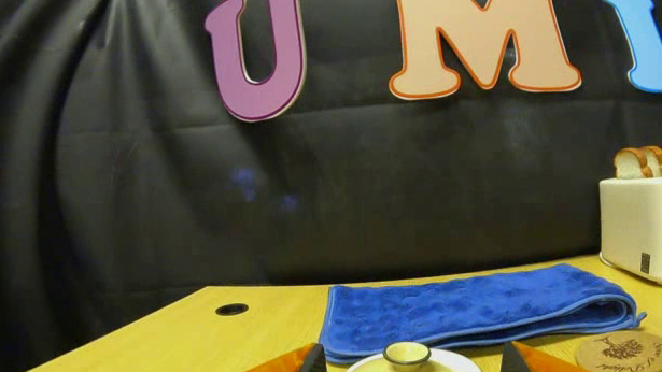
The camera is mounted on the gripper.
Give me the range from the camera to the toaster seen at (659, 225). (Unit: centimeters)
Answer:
28.4
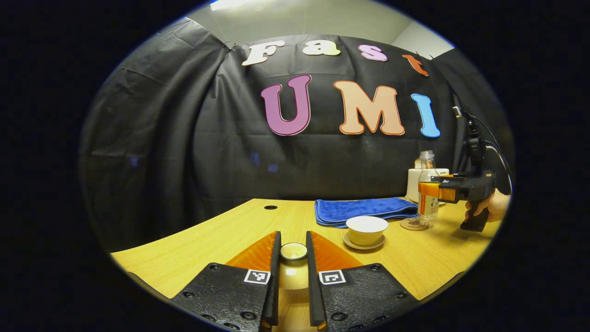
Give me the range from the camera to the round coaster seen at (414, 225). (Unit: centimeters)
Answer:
27.9
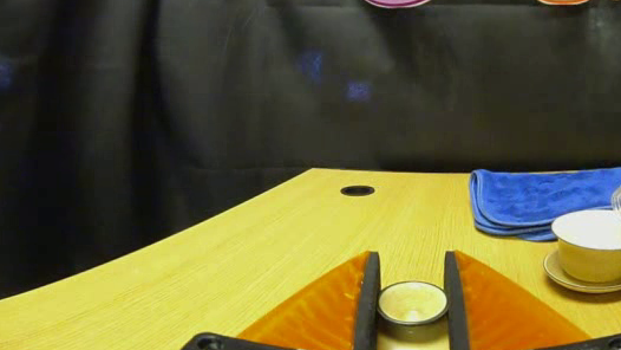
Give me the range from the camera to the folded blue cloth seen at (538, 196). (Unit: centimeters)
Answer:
41.1
